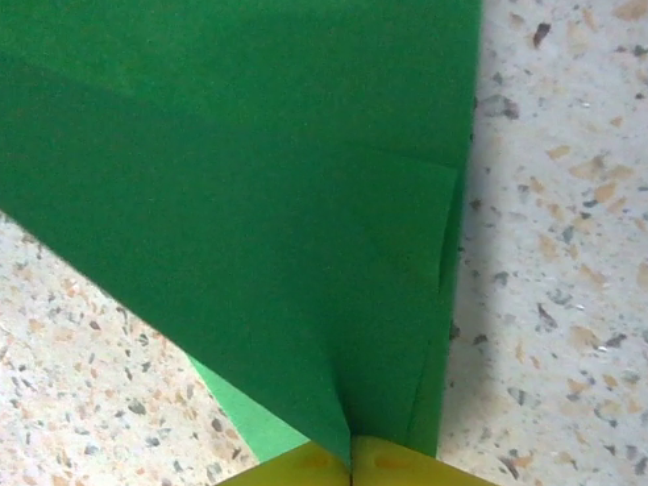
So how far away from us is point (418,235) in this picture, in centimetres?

8.4

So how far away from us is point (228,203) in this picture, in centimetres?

9.7

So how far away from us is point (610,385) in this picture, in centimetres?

7.6

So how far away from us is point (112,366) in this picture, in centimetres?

11.5

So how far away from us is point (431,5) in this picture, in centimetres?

8.2

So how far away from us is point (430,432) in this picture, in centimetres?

8.6

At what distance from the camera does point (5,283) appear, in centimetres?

12.7

